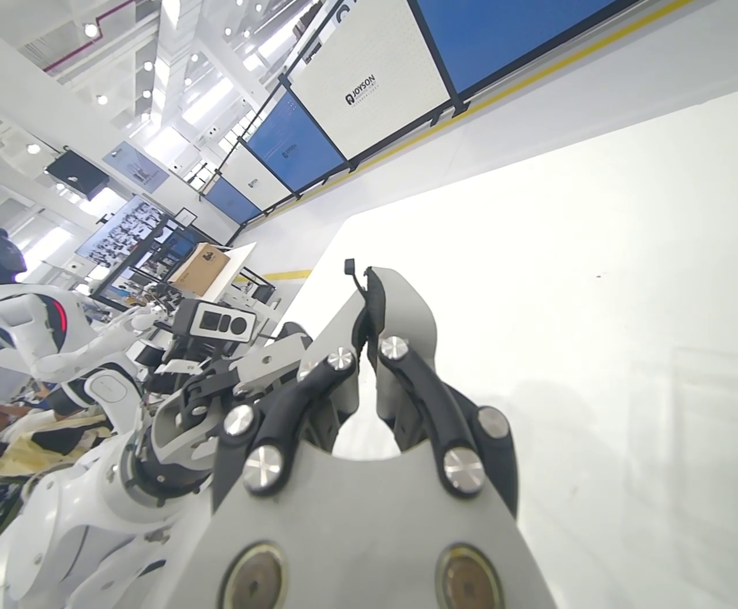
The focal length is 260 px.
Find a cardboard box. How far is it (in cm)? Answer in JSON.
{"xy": [198, 271], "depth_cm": 149.0}
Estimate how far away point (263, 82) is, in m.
4.168
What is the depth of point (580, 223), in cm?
28.4
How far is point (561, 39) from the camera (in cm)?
171.3
